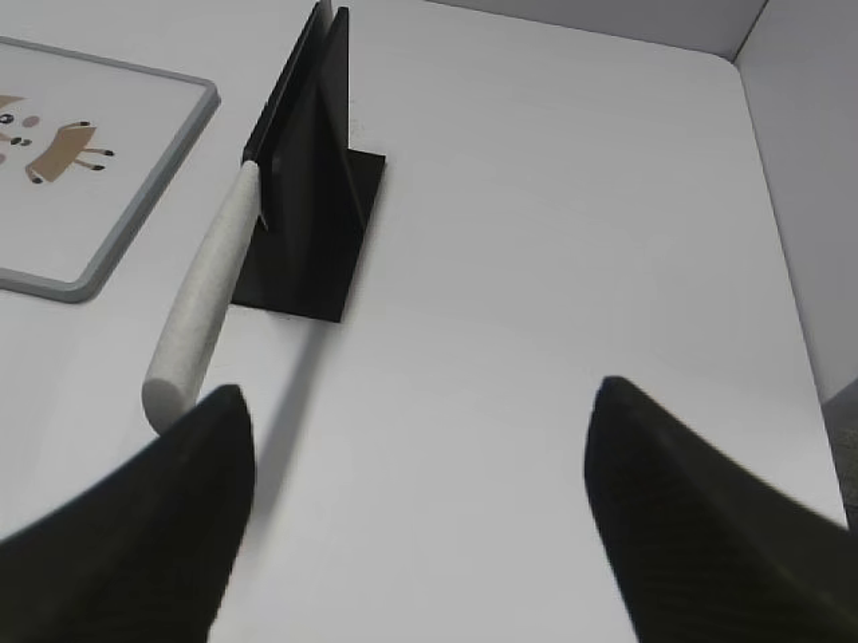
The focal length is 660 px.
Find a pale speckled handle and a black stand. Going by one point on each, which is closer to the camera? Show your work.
Pale speckled handle: at (201, 300), depth ≈ 27.4 cm
Black stand: at (311, 182), depth ≈ 40.0 cm
Depths: 27.4 < 40.0
Closer to the camera: pale speckled handle
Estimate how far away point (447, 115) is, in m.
0.552
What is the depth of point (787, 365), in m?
0.437
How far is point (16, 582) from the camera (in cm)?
6.4
